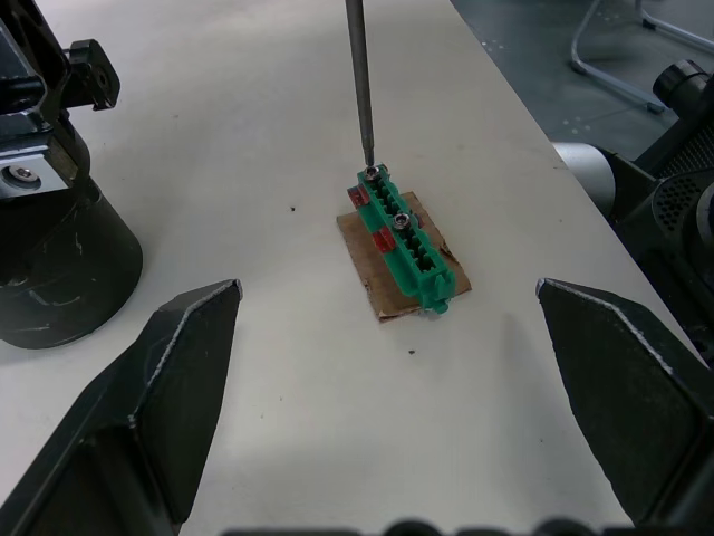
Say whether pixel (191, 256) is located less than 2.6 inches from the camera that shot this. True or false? false
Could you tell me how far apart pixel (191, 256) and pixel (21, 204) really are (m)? ~0.059 metres
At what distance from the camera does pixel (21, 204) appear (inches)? ~3.5 inches
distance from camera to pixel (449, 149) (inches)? ~6.4 inches
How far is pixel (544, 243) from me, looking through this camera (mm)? ~134 millimetres
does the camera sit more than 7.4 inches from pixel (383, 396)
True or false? false
